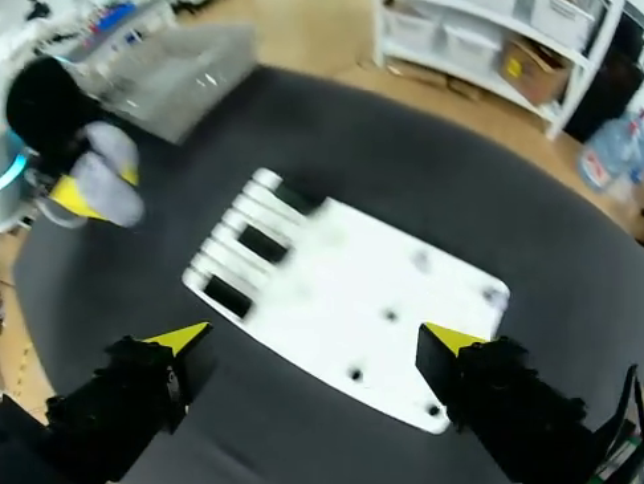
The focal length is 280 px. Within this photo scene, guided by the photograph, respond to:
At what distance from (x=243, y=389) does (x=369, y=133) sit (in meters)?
0.319

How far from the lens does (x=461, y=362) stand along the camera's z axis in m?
0.071

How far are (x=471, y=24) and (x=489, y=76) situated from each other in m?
0.306

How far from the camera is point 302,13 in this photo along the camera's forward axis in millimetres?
1831

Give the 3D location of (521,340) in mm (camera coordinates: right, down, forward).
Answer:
(197, 100, 215)

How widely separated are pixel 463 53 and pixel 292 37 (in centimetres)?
126.3

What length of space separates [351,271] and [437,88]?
5.022 ft

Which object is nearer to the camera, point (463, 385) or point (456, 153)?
point (463, 385)

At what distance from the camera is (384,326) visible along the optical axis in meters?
0.236

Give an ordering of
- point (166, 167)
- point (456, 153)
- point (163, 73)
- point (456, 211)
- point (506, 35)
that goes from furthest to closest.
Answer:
point (506, 35), point (163, 73), point (166, 167), point (456, 153), point (456, 211)

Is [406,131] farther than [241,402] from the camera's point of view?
Yes

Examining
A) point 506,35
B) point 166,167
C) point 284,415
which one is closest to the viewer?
point 284,415

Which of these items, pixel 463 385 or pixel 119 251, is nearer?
pixel 463 385

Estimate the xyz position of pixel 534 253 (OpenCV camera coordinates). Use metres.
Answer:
(0.232, 0.016, 0.242)

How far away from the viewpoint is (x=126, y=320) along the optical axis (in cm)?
27.3

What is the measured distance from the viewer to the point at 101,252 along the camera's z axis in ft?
1.026

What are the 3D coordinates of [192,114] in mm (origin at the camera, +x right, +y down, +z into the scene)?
(-199, -193, 365)

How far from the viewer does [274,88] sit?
0.381 meters

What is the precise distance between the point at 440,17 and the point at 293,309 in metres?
1.601

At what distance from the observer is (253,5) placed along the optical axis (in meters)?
2.065

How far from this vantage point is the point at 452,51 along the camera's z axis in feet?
3.581

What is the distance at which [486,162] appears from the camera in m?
0.289

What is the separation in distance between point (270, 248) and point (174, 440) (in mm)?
248
